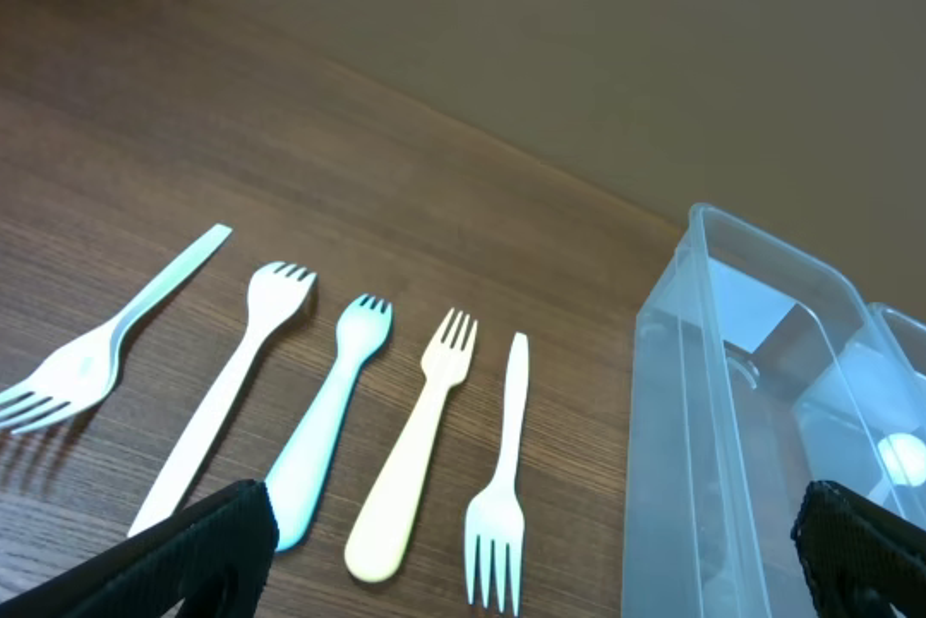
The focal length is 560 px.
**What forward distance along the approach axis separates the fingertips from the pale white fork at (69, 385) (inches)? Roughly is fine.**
Around 4 inches.

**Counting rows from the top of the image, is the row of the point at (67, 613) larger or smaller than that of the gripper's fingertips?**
Larger.

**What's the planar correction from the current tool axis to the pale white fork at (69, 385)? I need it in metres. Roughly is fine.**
Left: 0.18 metres / down: 0.05 metres.

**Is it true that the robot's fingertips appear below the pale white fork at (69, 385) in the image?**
Yes.

